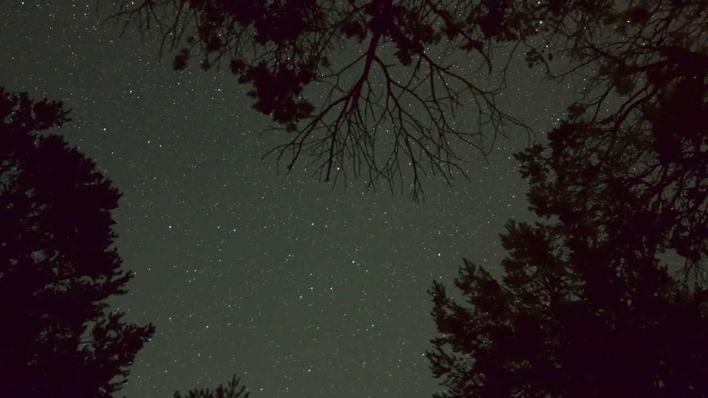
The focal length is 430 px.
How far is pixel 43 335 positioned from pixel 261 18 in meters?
7.18

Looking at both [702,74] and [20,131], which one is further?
[20,131]

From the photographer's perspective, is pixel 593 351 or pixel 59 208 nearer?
pixel 593 351

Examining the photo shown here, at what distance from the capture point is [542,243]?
6992mm

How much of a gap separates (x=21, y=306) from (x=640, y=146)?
8741mm

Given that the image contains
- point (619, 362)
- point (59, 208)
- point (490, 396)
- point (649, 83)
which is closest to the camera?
point (649, 83)

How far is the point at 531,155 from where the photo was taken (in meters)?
5.20

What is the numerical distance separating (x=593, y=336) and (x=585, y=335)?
0.32 feet

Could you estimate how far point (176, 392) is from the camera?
8.26 metres

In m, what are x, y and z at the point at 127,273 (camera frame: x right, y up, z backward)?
(-4.46, -1.47, -8.42)

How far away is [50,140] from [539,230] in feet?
28.8

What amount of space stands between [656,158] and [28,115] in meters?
9.76

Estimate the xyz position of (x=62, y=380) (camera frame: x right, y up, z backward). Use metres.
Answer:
(-4.44, -2.77, -6.52)

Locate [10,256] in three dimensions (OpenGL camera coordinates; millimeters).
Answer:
(-5614, -945, -7000)

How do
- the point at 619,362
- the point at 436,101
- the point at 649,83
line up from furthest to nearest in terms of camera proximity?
the point at 619,362 → the point at 649,83 → the point at 436,101

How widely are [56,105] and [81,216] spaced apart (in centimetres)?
212

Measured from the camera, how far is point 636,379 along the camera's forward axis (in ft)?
18.0

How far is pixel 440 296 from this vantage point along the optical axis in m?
8.55

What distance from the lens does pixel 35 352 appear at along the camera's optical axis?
6.44 meters

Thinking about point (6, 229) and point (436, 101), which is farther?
point (6, 229)

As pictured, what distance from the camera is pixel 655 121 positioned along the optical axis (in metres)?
4.04

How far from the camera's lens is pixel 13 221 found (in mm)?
7211

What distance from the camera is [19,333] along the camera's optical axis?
21.0ft
